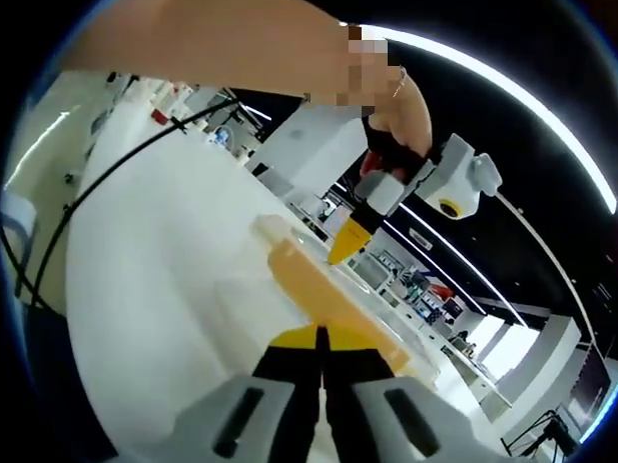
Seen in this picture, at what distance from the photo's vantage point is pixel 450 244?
3.919m

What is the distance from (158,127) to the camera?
0.442 m

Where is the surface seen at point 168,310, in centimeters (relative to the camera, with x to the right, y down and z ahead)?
(-9.2, 5.0, 10.7)

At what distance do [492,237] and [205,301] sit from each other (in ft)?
13.290

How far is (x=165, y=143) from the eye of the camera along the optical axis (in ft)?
1.282

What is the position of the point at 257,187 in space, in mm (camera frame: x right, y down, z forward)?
(-278, -239, 1107)

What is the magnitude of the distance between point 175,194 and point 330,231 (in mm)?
2534

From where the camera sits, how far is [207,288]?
0.526ft

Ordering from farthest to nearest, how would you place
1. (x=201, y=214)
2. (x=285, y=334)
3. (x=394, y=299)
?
(x=394, y=299) → (x=201, y=214) → (x=285, y=334)

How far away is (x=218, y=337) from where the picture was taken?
0.406 ft

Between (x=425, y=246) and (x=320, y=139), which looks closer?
(x=320, y=139)

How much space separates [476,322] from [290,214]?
19.886ft

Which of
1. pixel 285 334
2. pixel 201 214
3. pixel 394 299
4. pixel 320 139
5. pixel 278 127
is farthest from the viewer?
pixel 278 127

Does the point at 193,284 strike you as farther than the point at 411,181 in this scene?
No

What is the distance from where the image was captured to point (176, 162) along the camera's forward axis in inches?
14.04

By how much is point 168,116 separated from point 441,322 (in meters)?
4.003

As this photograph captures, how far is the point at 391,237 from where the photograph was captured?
189.24 inches

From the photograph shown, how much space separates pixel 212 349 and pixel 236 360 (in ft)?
0.060

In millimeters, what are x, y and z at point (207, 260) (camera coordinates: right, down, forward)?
(-103, 29, 196)

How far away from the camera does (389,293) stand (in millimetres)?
2438

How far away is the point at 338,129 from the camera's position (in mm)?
2972

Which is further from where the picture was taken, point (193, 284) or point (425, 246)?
point (425, 246)

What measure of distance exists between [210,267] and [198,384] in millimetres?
125
